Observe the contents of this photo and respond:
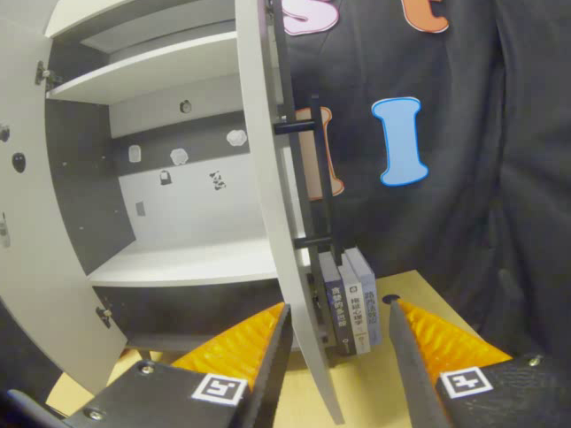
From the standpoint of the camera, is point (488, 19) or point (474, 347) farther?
point (488, 19)

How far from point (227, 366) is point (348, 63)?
836mm

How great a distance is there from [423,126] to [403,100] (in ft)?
0.357

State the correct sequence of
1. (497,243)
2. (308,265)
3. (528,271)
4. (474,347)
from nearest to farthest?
(474,347), (308,265), (528,271), (497,243)

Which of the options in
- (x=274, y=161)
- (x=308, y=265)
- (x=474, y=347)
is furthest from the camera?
(x=308, y=265)

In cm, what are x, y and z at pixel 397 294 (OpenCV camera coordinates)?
(32.4, 28.1, 77.4)

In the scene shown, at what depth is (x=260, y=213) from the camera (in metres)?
0.663

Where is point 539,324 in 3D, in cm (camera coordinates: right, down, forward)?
(84.4, 48.3, 61.5)

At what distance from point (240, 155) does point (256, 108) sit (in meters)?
0.494

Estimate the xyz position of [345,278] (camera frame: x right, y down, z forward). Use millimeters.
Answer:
(108, 139, 506)

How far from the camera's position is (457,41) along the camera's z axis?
0.612 m

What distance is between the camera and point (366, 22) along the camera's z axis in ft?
2.104

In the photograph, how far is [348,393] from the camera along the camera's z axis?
1.527 feet

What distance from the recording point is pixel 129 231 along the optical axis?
0.657 meters

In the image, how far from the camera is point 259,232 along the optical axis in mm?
653

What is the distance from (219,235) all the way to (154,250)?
162 mm

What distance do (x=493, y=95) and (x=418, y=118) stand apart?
0.956ft

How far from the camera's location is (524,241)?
67.0 centimetres

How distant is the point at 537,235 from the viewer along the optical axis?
609 mm

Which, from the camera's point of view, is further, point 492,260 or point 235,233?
point 492,260

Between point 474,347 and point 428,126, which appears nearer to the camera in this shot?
point 474,347

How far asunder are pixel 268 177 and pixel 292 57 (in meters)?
0.716

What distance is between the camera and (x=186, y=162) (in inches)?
24.97
